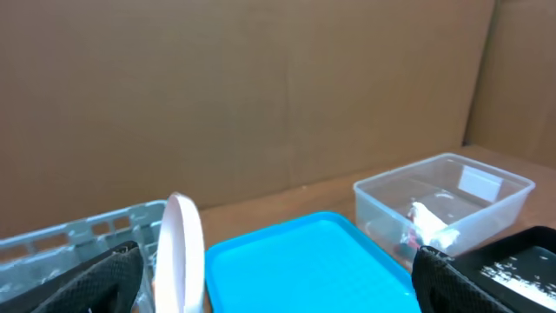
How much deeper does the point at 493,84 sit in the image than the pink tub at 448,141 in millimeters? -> Not in this picture.
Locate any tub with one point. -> 486,186
